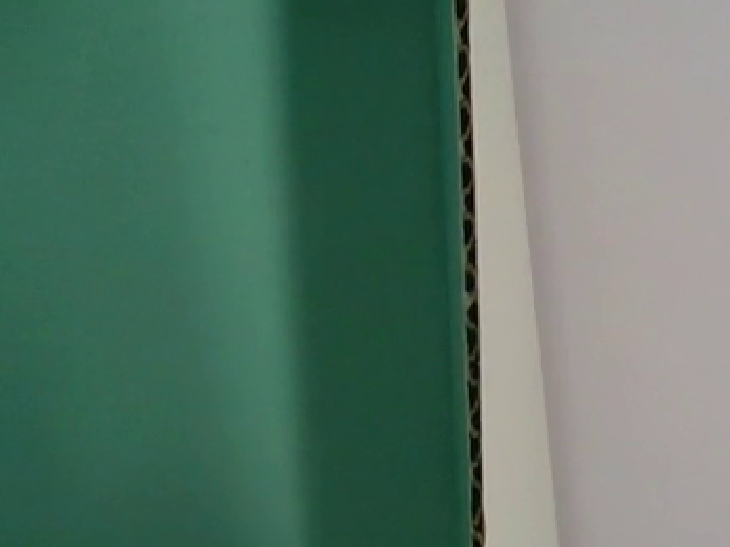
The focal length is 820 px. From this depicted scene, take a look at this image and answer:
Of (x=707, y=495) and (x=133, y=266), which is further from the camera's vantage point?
(x=707, y=495)

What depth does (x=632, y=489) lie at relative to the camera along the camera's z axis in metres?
0.486

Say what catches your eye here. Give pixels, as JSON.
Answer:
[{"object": "box", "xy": [120, 226]}]

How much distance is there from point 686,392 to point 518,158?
0.563 ft

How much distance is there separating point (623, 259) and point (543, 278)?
5.1 centimetres

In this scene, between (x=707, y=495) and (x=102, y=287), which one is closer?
(x=102, y=287)

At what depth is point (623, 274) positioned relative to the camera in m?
0.476

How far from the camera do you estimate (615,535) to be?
49.2 cm

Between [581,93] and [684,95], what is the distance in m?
0.059

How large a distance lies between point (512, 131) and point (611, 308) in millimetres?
121

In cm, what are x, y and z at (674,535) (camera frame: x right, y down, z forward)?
(18.8, 15.9, 47.5)

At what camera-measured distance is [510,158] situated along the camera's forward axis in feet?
1.563

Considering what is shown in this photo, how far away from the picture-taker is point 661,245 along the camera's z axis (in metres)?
0.463

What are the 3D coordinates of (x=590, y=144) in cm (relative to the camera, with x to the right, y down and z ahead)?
(13.3, -7.6, 47.7)

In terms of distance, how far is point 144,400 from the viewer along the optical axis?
11.2 centimetres

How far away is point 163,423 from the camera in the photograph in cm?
11.2

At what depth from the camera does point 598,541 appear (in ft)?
1.635
